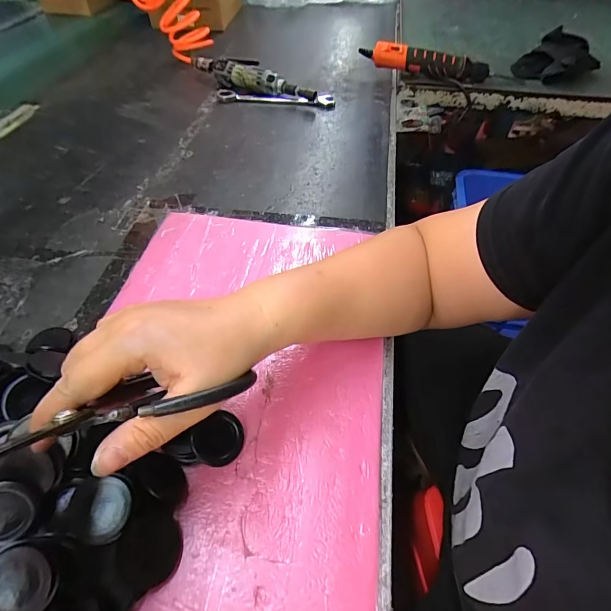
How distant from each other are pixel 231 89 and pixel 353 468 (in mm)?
694

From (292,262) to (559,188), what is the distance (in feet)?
0.90

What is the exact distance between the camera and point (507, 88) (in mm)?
724

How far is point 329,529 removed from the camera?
269 millimetres

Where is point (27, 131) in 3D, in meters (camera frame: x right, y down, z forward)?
(-0.444, -0.278, 0.604)

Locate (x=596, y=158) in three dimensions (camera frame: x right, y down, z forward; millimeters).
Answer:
(162, -82, 211)

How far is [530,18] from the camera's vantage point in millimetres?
944

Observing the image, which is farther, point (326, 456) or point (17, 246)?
point (17, 246)

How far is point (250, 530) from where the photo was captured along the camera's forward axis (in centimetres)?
26.9

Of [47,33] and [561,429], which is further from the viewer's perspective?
[47,33]

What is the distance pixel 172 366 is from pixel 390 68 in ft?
2.60

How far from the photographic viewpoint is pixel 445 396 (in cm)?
52.4

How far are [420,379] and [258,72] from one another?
607 mm

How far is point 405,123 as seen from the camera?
0.68 meters

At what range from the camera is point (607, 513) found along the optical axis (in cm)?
17.4

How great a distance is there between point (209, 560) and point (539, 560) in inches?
7.85

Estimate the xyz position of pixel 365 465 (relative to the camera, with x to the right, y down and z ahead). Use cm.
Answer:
(4.7, 12.7, 30.0)

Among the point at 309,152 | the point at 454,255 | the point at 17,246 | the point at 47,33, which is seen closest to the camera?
the point at 454,255

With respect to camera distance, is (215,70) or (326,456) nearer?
(326,456)

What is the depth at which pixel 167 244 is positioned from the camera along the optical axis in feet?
1.49

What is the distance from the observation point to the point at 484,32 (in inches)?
35.88

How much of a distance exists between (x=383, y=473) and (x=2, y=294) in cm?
42.3

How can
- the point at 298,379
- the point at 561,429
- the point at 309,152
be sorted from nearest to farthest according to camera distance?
the point at 561,429
the point at 298,379
the point at 309,152
